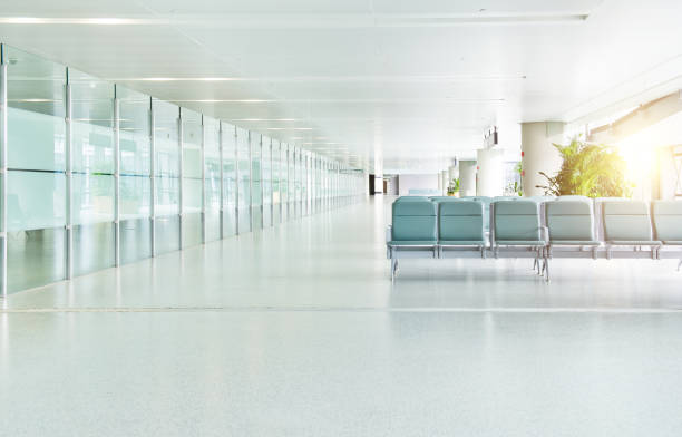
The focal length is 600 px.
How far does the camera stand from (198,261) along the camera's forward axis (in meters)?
11.0

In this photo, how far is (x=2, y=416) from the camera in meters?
3.28

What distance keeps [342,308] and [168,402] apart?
9.78 feet

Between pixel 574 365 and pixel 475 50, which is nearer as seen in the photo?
pixel 574 365

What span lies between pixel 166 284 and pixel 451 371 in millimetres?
5171

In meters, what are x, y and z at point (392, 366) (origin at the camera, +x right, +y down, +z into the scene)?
(0.36, 1.02, 4.13)

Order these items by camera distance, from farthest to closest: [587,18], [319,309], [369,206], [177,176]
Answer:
[369,206] → [177,176] → [587,18] → [319,309]

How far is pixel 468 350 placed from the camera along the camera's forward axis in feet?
14.9

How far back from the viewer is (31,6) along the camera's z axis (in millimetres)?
6871

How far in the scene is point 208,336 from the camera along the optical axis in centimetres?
506

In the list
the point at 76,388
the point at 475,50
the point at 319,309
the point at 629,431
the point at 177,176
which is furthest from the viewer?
the point at 177,176

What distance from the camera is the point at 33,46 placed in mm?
8664

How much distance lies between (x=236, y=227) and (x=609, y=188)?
10531mm

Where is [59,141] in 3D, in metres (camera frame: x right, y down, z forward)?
(-8.03, -2.21, 17.02)

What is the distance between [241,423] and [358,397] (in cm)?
73

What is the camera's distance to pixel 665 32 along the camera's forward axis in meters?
8.86

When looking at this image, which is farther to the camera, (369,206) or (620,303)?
(369,206)

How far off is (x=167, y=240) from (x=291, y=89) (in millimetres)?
6790

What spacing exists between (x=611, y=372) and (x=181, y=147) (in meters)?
12.3

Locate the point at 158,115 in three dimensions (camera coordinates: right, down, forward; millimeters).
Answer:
(-4921, -2784, 16109)

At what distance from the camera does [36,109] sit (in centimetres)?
1638

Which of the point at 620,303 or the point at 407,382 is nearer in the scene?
the point at 407,382

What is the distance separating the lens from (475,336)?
16.4 feet
